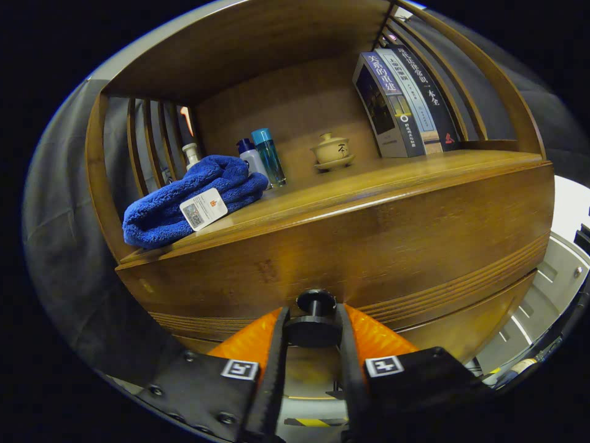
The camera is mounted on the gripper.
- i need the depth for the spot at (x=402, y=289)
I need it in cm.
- Approx. 13.1 cm.
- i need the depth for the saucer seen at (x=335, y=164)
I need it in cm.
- Approx. 37.2 cm.
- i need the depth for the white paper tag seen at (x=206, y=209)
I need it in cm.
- Approx. 20.3 cm.
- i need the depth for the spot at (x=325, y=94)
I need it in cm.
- Approx. 40.0 cm.
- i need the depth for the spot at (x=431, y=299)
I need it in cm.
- Approx. 12.7 cm.
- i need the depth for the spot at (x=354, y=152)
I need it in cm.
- Approx. 44.5 cm.
